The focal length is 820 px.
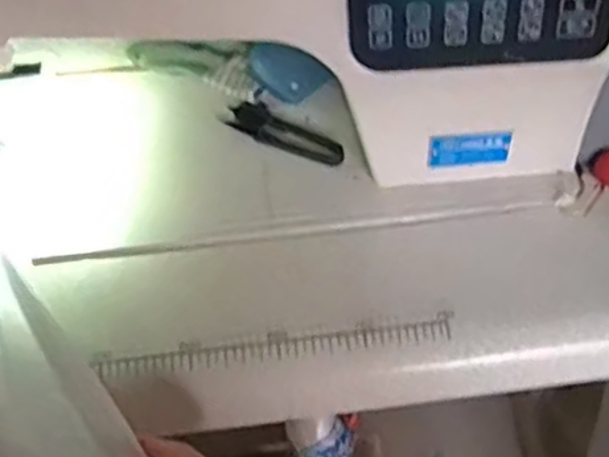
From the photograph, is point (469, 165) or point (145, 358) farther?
point (469, 165)

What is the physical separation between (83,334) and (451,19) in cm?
28.1

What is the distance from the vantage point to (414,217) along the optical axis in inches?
21.08

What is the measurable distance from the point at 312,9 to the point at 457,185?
170 millimetres

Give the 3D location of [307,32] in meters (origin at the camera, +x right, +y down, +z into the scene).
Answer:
(0.002, -0.107, 0.450)

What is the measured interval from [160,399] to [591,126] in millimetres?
320

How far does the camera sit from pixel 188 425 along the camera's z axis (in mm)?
488

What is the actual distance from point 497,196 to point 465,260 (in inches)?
2.31

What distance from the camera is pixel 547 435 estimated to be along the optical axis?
44.82 inches

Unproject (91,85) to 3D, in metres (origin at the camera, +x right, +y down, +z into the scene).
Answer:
(-0.160, -0.109, 0.644)

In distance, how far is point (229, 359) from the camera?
48.5cm

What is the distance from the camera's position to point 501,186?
21.52 inches

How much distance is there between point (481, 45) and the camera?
1.475 ft

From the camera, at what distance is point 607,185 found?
538 millimetres

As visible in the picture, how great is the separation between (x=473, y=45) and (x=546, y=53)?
4.2cm

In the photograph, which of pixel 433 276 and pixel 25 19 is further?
pixel 433 276

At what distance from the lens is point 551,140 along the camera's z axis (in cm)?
52.8

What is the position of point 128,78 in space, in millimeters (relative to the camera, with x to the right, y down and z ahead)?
(-131, -113, 638)

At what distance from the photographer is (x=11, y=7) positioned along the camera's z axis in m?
0.443

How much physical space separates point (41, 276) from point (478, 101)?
0.956 feet
